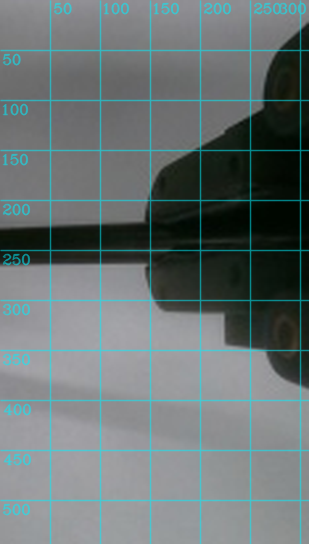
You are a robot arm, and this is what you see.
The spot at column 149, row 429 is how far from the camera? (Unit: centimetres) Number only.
15.1

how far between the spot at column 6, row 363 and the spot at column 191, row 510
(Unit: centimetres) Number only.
6.5

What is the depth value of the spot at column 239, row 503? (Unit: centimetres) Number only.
14.3

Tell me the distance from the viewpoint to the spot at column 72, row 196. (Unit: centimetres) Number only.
16.7

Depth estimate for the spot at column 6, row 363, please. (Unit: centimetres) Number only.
16.2

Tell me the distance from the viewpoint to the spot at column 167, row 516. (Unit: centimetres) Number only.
14.6

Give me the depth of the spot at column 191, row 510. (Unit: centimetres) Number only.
14.5

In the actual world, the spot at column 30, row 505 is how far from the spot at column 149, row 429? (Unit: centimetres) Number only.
3.9

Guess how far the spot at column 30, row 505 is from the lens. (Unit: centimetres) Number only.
15.4

